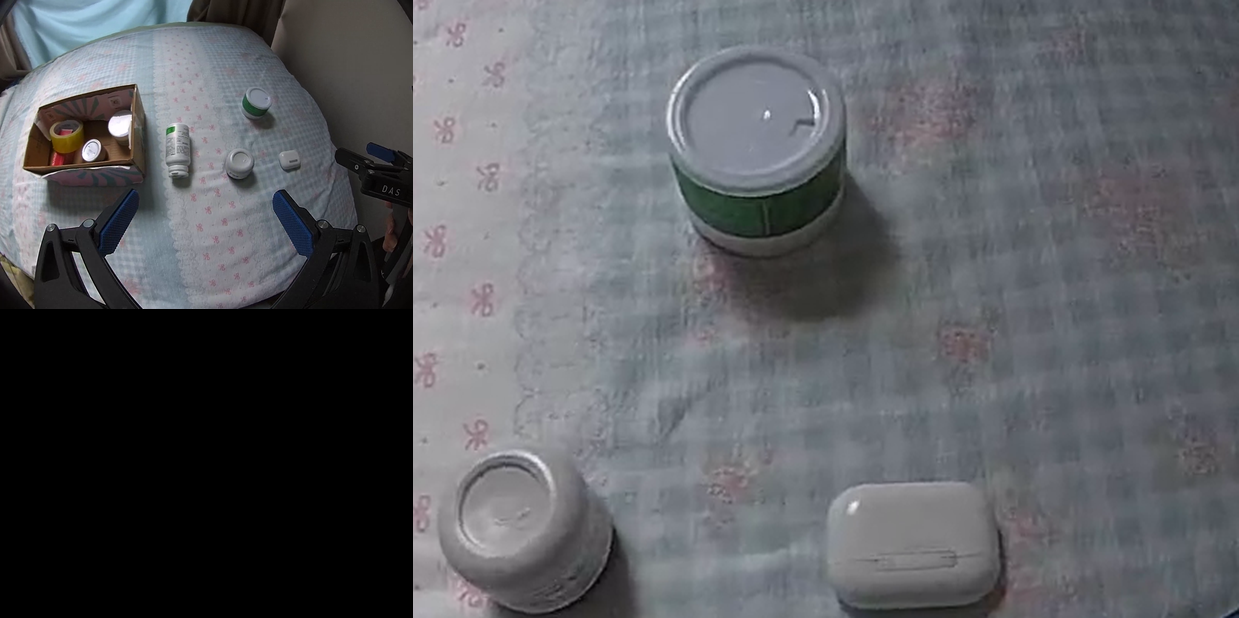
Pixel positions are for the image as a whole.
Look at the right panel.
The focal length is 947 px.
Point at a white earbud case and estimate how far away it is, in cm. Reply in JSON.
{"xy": [913, 544], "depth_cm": 31.3}
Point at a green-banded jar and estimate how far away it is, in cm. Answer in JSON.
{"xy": [759, 176], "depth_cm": 33.7}
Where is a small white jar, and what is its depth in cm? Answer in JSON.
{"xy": [526, 511], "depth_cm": 29.9}
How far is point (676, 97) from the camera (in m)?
0.352
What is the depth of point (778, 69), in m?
0.356
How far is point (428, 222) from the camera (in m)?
0.398
